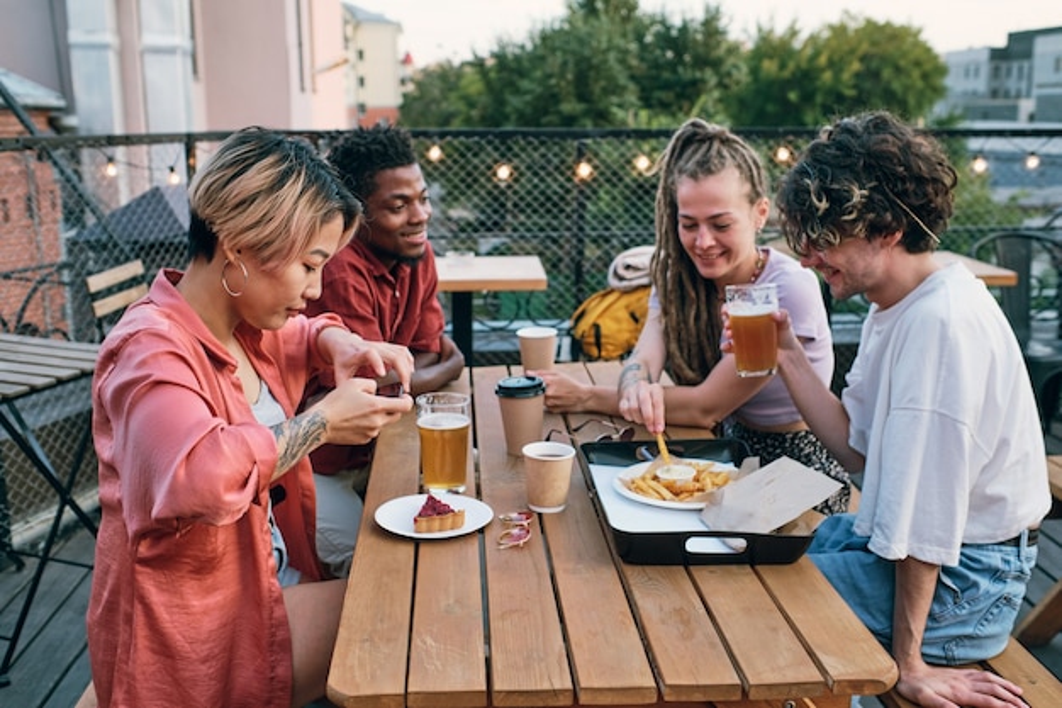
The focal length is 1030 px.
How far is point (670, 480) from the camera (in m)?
1.999
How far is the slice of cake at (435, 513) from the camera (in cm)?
192.3
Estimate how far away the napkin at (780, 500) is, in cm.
183.9
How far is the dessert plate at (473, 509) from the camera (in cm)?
199.7
